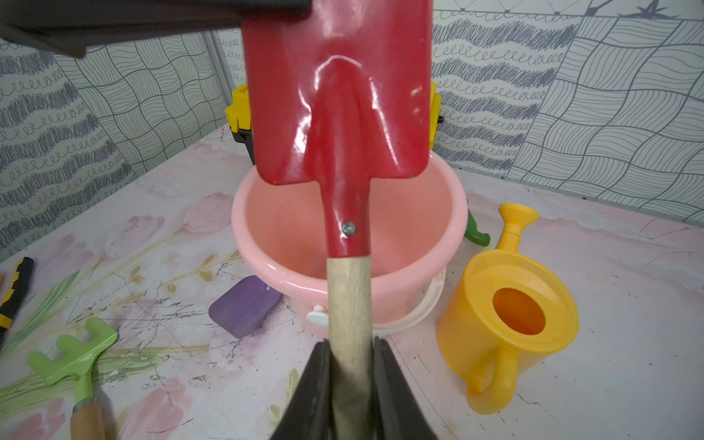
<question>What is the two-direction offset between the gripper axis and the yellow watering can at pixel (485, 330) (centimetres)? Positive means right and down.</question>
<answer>+11.8, +9.2</answer>
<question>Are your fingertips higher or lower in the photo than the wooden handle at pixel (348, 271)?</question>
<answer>Lower.</answer>
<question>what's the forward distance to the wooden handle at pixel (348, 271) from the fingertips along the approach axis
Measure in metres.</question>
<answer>0.006</answer>
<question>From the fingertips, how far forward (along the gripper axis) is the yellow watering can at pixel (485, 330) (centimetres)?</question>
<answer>8.8</answer>
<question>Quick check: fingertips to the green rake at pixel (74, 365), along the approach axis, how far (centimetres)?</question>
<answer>12.7</answer>
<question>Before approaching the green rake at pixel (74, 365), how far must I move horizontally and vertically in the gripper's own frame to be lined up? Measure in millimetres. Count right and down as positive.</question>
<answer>-337, +201</answer>
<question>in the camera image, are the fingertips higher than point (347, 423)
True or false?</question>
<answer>True.</answer>
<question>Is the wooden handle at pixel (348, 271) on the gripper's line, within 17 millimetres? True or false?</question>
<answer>False.</answer>
